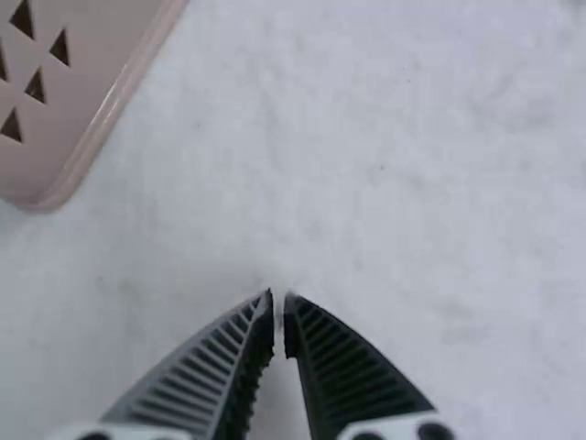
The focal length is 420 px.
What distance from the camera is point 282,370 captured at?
0.528 ft

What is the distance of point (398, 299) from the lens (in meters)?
0.164

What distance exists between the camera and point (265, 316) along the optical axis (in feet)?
0.391

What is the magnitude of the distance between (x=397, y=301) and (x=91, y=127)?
0.534 ft

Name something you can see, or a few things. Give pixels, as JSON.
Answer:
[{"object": "basket", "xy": [65, 102]}]

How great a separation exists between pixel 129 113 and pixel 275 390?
142 millimetres

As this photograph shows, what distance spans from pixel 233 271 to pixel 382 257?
62 mm

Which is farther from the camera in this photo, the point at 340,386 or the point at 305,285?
the point at 305,285

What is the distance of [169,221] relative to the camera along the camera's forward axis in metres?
0.188

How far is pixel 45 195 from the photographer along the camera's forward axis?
0.200m

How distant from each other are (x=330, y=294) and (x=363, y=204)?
0.130 ft

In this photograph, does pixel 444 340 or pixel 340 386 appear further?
pixel 444 340

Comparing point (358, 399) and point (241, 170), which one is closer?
point (358, 399)

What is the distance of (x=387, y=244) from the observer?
0.555 ft

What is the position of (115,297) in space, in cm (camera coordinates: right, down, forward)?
(-7.5, 3.6, 18.5)

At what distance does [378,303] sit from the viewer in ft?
0.543

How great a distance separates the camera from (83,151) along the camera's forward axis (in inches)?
7.97

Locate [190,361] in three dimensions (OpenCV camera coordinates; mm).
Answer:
(-21, 33, 95)
